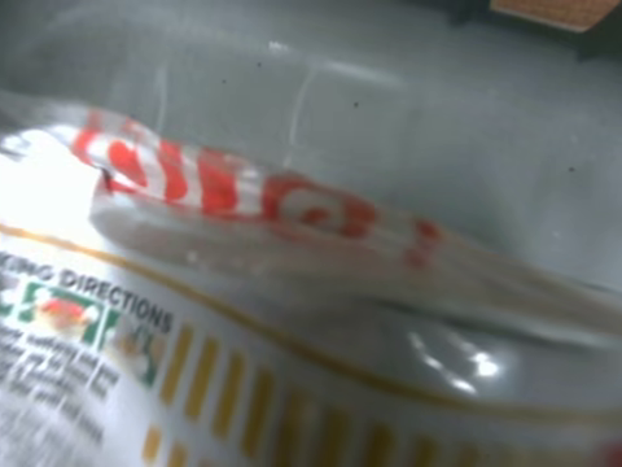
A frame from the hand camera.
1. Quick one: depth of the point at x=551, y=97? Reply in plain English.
It's 121 mm away.
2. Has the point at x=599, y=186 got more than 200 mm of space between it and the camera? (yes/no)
No
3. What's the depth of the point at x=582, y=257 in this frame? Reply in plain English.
Its depth is about 124 mm.
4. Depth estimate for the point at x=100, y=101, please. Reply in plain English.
122 mm or so.
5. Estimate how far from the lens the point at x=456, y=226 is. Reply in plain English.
Maybe 123 mm.
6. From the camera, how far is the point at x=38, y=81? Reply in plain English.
I'd say 118 mm.
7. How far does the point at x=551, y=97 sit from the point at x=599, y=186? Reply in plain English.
The distance is about 29 mm.
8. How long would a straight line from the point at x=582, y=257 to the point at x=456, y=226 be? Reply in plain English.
About 37 mm.
